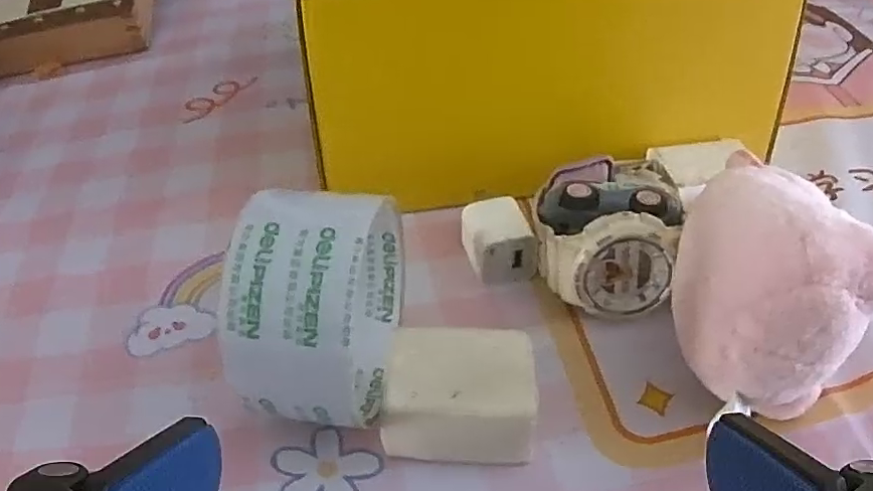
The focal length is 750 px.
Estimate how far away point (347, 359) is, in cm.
22.4
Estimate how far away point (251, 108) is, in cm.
45.0
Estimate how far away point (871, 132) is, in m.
0.43
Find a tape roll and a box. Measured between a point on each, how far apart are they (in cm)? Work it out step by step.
Tape roll: at (310, 307), depth: about 22.4 cm
Box: at (494, 34), depth: about 31.7 cm
Difference across the image: about 12.4 cm
Depth difference = 31.7 - 22.4 = 9.3 cm
Distance = sqrt(difference across the image^2 + depth difference^2) = sqrt(12.4^2 + 9.3^2) = 15.5 cm
